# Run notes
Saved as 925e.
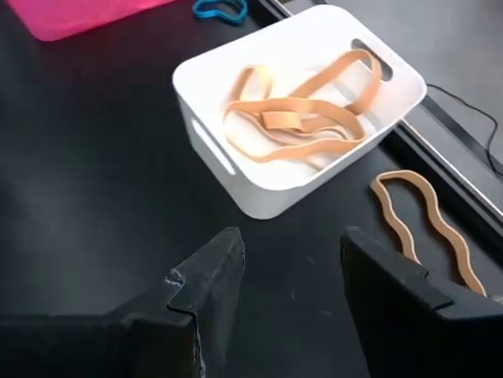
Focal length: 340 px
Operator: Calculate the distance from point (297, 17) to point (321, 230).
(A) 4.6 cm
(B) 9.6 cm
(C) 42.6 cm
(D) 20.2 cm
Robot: D
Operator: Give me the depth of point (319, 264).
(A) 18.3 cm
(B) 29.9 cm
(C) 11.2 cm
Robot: B
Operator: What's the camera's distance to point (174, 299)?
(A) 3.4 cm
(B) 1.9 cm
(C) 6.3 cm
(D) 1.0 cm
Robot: C
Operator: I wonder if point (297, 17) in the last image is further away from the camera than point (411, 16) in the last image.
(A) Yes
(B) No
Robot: B
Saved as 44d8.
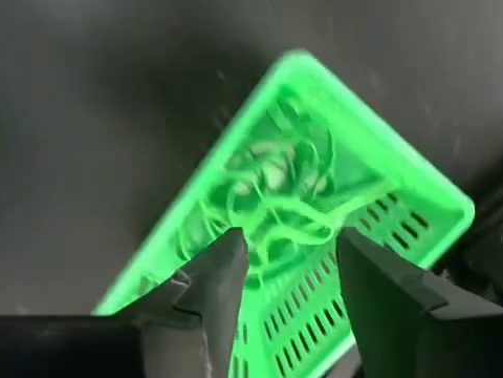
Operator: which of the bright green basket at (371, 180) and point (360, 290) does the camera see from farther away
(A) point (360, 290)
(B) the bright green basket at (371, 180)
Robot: B
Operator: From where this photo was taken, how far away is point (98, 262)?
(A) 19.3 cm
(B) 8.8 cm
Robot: A
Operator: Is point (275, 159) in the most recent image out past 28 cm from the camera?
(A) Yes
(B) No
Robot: B
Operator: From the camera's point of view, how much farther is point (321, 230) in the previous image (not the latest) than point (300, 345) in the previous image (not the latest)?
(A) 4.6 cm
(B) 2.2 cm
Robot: A
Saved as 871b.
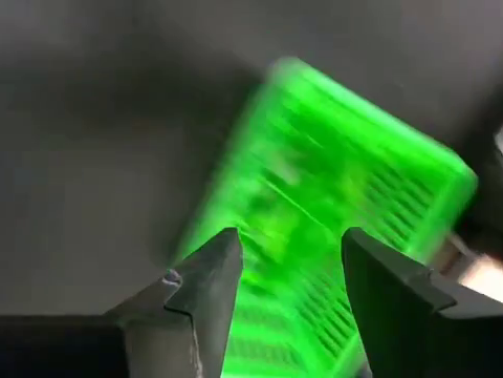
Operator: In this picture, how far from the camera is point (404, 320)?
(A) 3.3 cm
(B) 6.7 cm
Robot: B
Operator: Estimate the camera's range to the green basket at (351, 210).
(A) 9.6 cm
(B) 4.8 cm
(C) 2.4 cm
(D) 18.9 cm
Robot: D
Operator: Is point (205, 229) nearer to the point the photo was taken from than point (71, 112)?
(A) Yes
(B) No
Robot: B
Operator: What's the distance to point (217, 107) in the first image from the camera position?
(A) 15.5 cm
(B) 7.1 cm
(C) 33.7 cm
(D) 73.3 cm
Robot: C
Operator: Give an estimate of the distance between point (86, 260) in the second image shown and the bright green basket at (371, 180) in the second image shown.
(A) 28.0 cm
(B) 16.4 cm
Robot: B
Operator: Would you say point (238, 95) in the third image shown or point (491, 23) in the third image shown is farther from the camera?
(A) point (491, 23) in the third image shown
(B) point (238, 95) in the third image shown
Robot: A
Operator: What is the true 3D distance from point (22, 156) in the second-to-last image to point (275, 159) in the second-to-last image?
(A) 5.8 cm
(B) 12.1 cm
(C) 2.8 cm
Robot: B
